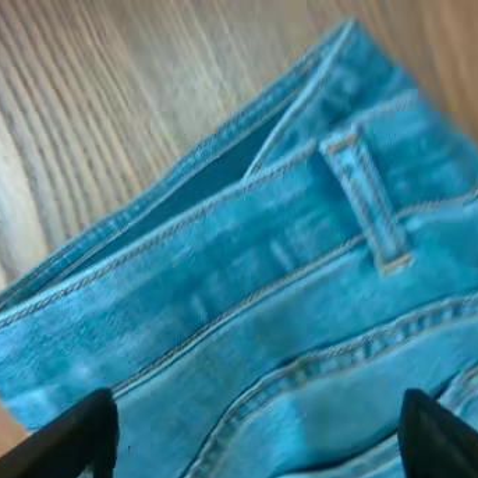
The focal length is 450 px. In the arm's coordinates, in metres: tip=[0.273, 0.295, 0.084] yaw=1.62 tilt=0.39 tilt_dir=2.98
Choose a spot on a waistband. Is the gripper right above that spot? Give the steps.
Waistband: pixel (206, 265)
Spot straight below the gripper: (240, 313)
Offset right in the picture ≈ -0.014 m
Offset up in the picture ≈ 0.021 m
Picture right, in the arm's axes = (cos(yaw), sin(yaw)) = (cos(1.62), sin(1.62)) = (-0.049, 0.999)
Picture up, in the arm's axes = (-sin(yaw), cos(yaw)) = (-0.999, -0.049)
Move = offset right × picture right + offset up × picture up = -0.014 × (-0.049, 0.999) + 0.021 × (-0.999, -0.049) = (-0.020, -0.015) m
New position = tip + move = (0.273, 0.295) + (-0.020, -0.015) = (0.253, 0.280) m
Length of the move = √((-0.020)² + (-0.015)²) = 0.025 m
Lined up (within 0.02 m)? 0.025 ≥ 0.02, so no
